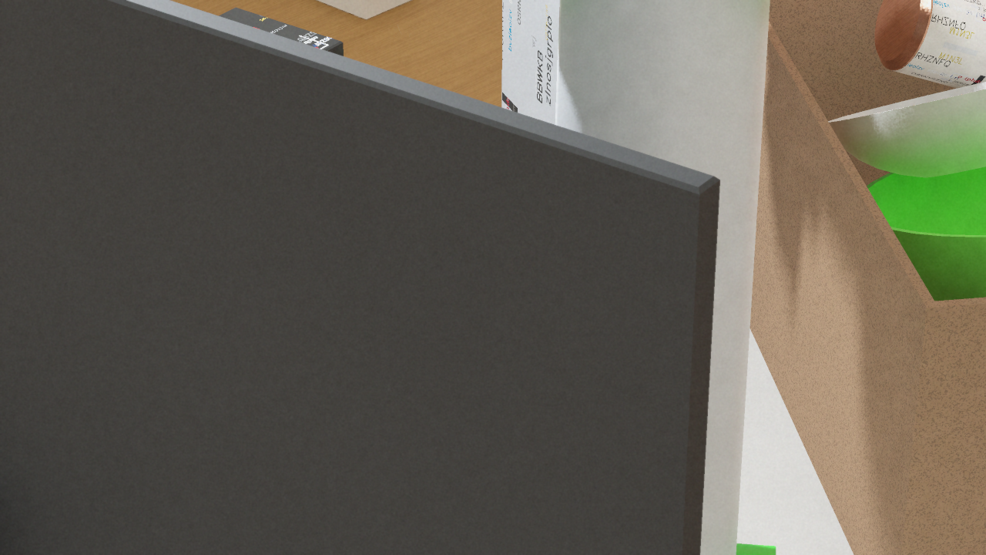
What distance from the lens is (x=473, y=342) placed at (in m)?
0.57

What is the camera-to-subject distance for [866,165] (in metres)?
1.42

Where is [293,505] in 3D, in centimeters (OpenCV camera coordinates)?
(-5.0, 5.7, 62.9)

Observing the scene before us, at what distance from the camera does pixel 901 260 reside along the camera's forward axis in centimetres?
105.3

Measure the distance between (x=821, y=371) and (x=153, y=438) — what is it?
0.59 meters

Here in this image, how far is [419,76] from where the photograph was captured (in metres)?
3.25

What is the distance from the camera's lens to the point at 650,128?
71.2 centimetres

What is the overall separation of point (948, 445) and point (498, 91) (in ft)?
7.17

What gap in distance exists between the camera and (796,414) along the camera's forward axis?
4.092 ft

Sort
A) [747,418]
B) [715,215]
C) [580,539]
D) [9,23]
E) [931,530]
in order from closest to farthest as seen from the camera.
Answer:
[715,215] → [580,539] → [9,23] → [931,530] → [747,418]

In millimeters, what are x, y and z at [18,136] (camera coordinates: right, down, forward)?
(-120, -36, 634)

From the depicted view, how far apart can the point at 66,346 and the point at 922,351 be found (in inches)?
18.53

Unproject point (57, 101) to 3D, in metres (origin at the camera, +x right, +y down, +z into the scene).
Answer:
(-0.108, -0.043, 0.619)

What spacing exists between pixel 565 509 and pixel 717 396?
18.1 centimetres

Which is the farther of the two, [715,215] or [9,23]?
[9,23]

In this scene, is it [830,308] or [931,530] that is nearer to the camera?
[931,530]

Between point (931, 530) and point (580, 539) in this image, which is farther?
point (931, 530)

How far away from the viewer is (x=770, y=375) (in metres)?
1.29

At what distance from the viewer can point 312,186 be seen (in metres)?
0.58

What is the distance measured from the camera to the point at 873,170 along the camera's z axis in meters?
1.42

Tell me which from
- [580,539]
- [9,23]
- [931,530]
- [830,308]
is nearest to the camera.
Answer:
[580,539]

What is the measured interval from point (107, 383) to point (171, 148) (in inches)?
3.26

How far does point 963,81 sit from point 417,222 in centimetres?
79.9
